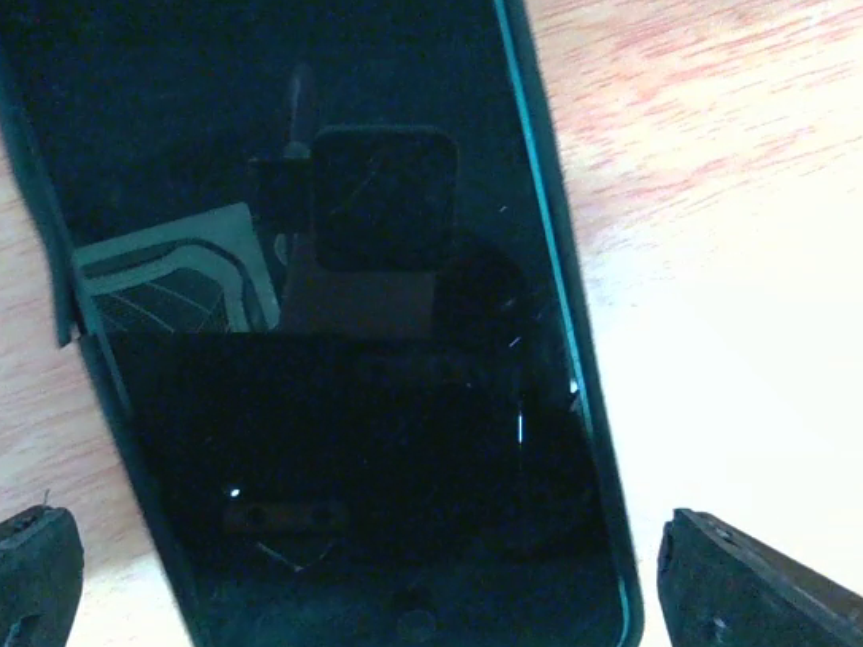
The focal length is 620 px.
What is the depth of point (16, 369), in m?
0.10
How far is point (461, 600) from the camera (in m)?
0.10
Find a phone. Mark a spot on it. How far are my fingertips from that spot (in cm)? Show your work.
Where the fingertips would meet: at (369, 546), depth ≈ 9.5 cm
Phone: at (283, 154), depth ≈ 9.3 cm
Ahead = object depth - fingertip depth = 9.3 - 9.5 = -0.2 cm
Right of the fingertips ≈ -1.3 cm
Down from the fingertips ≈ -5.9 cm
Distance = √(ahead² + right² + down²) = √((-0.2)² + (-1.3)² + (-5.9)²) = 6.0 cm
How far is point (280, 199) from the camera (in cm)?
9.4
